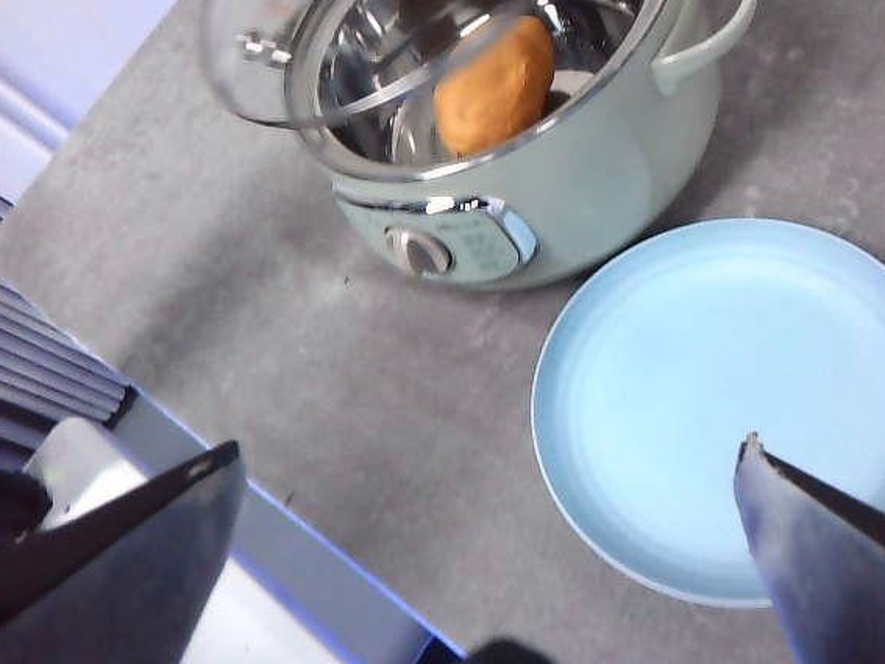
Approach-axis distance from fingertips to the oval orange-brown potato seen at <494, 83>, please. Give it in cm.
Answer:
31 cm
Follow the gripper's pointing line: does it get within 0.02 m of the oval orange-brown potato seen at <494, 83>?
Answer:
Nope
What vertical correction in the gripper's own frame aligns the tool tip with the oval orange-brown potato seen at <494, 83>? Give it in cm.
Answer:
6 cm up
